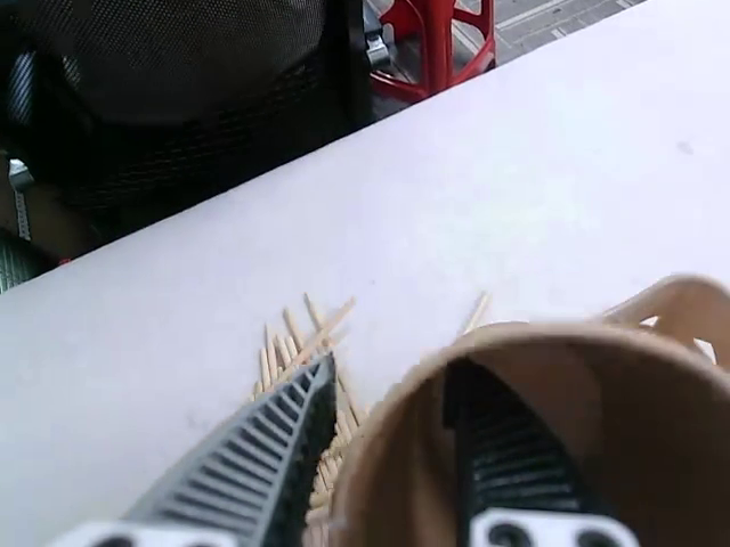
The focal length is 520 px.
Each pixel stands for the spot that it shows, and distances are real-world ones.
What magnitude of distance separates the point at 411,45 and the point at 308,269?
3.699ft

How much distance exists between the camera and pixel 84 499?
326 mm

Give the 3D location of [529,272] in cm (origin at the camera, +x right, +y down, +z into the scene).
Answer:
(11.7, 0.3, 34.8)

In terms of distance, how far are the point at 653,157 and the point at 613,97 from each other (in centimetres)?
5.8

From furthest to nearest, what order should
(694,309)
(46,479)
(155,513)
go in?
(46,479) > (694,309) > (155,513)

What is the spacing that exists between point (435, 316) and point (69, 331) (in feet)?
0.844

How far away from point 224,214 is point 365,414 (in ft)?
0.594

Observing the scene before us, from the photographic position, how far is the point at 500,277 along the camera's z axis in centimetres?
34.9

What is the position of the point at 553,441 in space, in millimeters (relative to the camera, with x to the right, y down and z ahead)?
(37, 32, 96)

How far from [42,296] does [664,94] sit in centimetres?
48.5

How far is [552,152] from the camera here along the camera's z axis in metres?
0.381

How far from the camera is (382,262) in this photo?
36.3cm

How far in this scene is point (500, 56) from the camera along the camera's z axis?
4.501 feet

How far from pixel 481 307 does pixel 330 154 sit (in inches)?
6.48

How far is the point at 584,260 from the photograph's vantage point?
347 mm

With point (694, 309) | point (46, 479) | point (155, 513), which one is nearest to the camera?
point (155, 513)

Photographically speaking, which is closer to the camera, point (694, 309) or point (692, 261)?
point (694, 309)

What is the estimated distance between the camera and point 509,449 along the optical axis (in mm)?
93

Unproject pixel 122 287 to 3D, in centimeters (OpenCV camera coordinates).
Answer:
(-16.8, 1.4, 37.8)

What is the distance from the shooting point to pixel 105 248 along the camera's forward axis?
39.1 cm

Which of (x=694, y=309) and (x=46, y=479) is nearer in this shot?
(x=694, y=309)

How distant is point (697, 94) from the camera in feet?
1.268
